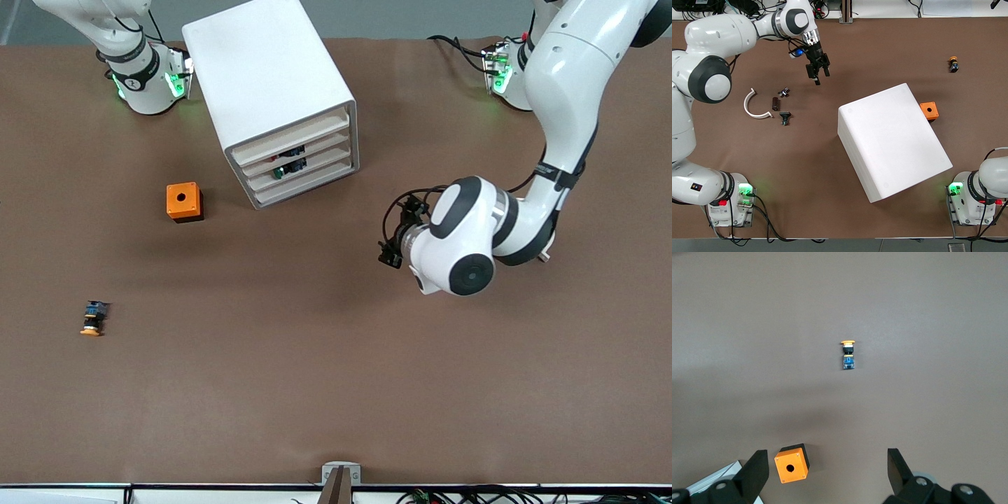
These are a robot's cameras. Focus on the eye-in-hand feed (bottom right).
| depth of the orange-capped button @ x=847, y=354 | 54.9 cm |
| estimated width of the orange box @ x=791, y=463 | 8.7 cm |
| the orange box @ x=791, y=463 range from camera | 55.5 cm |
